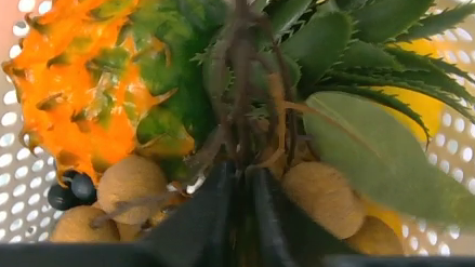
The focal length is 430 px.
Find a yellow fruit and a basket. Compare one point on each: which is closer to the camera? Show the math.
Yellow fruit: at (314, 185), depth ≈ 13.1 cm
Basket: at (8, 210), depth ≈ 23.2 cm
Depths: 13.1 < 23.2
Answer: yellow fruit
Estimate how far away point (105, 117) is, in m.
0.153
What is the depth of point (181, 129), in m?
0.153
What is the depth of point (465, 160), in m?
0.196
